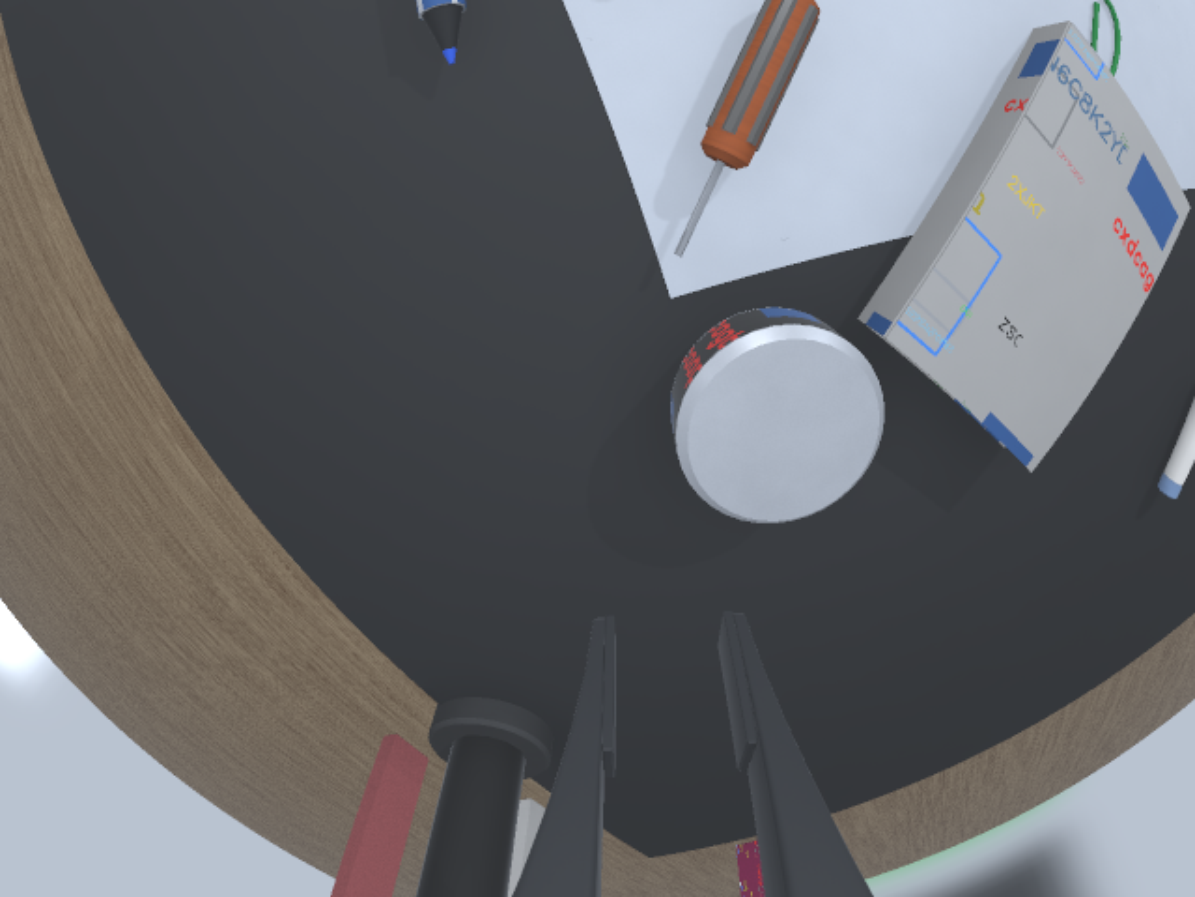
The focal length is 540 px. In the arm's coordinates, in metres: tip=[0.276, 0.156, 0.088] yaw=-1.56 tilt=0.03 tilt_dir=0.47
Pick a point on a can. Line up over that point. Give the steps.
Can: pixel (775, 415)
Spot straight below the gripper: (650, 425)
Error right in the image ≈ 0.045 m
Error up in the image ≈ 0.020 m
Image right, in the arm's axes = (cos(yaw), sin(yaw)) = (cos(-1.56), sin(-1.56)) = (0.011, -1.000)
Image up, in the arm's axes = (-sin(yaw), cos(yaw)) = (1.000, 0.011)
Move = error right * image right + error up * image up = 0.045 * (0.011, -1.000) + 0.020 * (1.000, 0.011) = (0.020, -0.045) m
Goal = tip + move = (0.276, 0.156) + (0.020, -0.045) = (0.296, 0.111) m
Length of the move = sqrt(0.020^2 + (-0.045)^2) = 0.049 m
Already lined up (within 0.02 m)? 0.049 >= 0.02, so no
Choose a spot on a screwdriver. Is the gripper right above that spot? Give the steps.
Screwdriver: pixel (755, 92)
Spot straight below the gripper: (650, 425)
Error right in the image ≈ 0.038 m
Error up in the image ≈ 0.136 m
Image right, in the arm's axes = (cos(yaw), sin(yaw)) = (cos(-1.56), sin(-1.56)) = (0.011, -1.000)
Image up, in the arm's axes = (-sin(yaw), cos(yaw)) = (1.000, 0.011)
Move = error right * image right + error up * image up = 0.038 * (0.011, -1.000) + 0.136 * (1.000, 0.011) = (0.136, -0.037) m
Goal = tip + move = (0.276, 0.156) + (0.136, -0.037) = (0.412, 0.119) m
Length of the move = sqrt(0.136^2 + (-0.037)^2) = 0.141 m
Lined up (within 0.02 m)? 0.141 >= 0.02, so no
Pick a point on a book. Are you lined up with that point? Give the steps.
Book: pixel (1035, 247)
Spot straight below the gripper: (650, 425)
Error right in the image ≈ 0.161 m
Error up in the image ≈ 0.091 m
Image right, in the arm's axes = (cos(yaw), sin(yaw)) = (cos(-1.56), sin(-1.56)) = (0.011, -1.000)
Image up, in the arm's axes = (-sin(yaw), cos(yaw)) = (1.000, 0.011)
Move = error right * image right + error up * image up = 0.161 * (0.011, -1.000) + 0.091 * (1.000, 0.011) = (0.093, -0.160) m
Goal = tip + move = (0.276, 0.156) + (0.093, -0.160) = (0.369, -0.004) m
Length of the move = sqrt(0.093^2 + (-0.160)^2) = 0.185 m
Lined up (within 0.02 m)? 0.185 >= 0.02, so no
